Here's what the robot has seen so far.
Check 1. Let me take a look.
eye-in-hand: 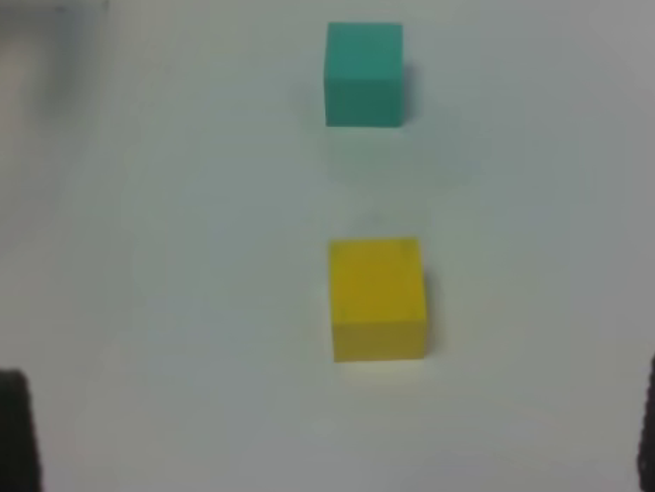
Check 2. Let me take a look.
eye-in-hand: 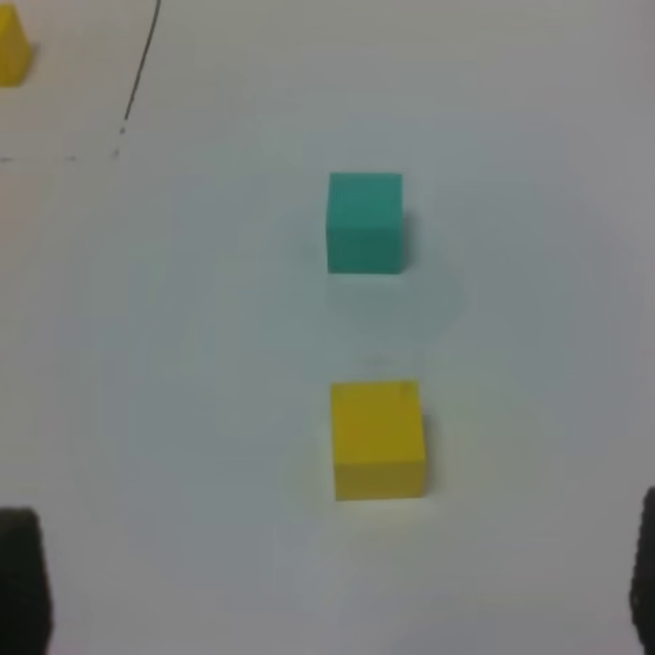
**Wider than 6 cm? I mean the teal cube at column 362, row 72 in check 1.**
No

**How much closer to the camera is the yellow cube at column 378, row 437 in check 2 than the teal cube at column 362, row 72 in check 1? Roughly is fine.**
8 cm

